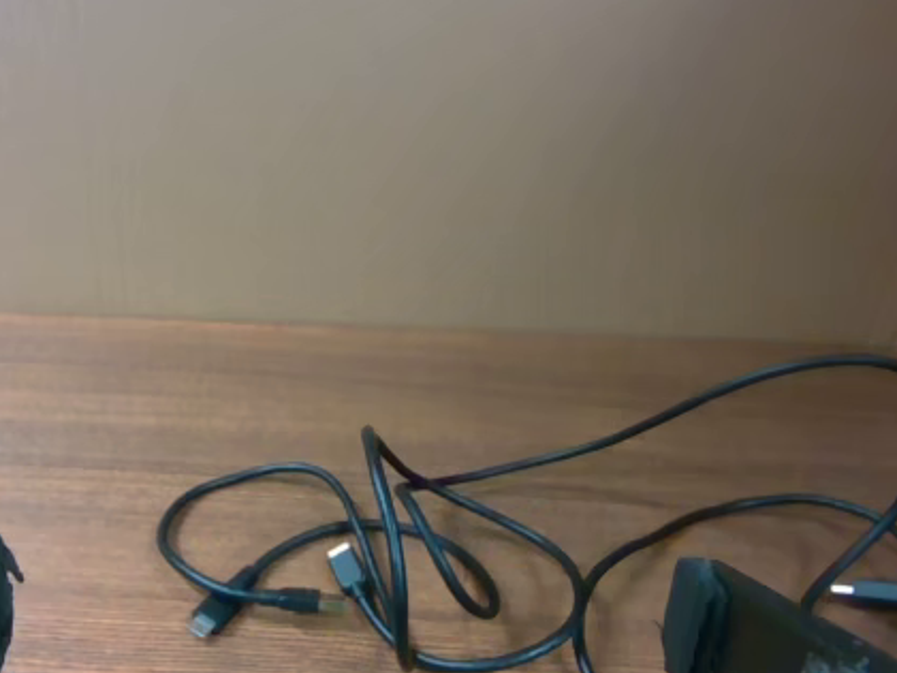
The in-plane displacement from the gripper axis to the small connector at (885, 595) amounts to 10.5 inches to the right and 7.4 inches down.
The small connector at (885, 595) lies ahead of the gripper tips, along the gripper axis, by 7.4 inches.
